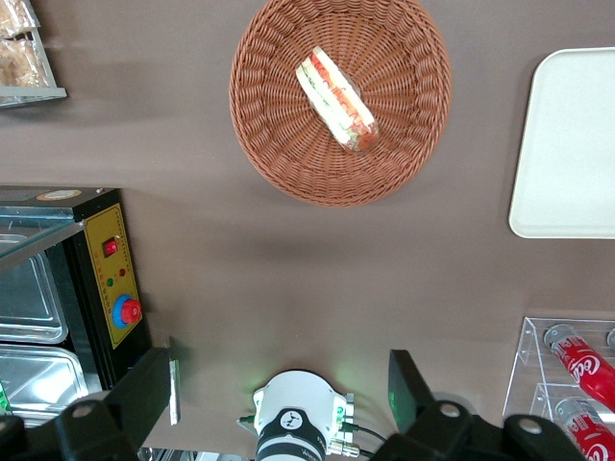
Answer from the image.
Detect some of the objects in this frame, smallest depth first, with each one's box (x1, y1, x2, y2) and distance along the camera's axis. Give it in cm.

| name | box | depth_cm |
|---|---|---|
| wrapped bread package | [296, 47, 380, 153] | 45.6 |
| brown wicker basket | [230, 0, 451, 206] | 50.3 |
| red soda bottle | [555, 398, 615, 461] | 52.0 |
| red soda bottle | [544, 324, 615, 412] | 52.4 |
| wrapped bread package | [0, 40, 49, 87] | 52.6 |
| white tray | [509, 48, 615, 238] | 55.1 |
| black and yellow oven | [0, 186, 151, 425] | 58.6 |
| clear plastic container | [0, 234, 67, 344] | 62.2 |
| clear plastic container | [0, 345, 87, 427] | 66.5 |
| clear plastic container | [504, 318, 615, 430] | 68.1 |

